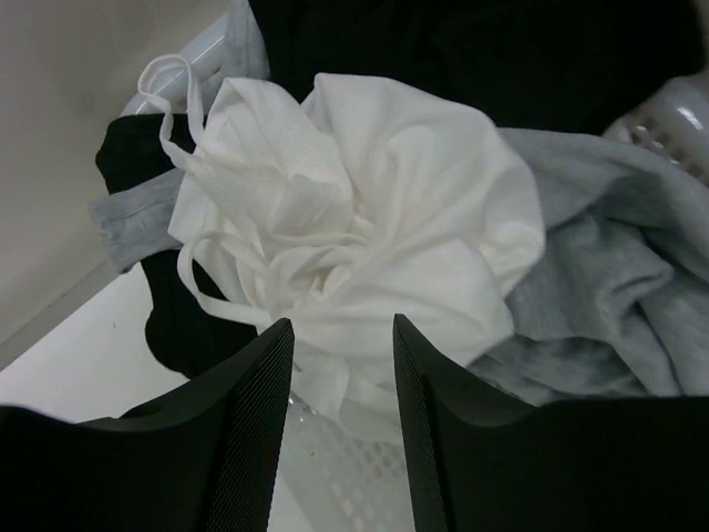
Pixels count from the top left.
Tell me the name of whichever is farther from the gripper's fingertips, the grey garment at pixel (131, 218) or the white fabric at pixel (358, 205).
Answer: The grey garment.
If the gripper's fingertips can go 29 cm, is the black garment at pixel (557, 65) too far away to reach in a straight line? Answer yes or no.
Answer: No.
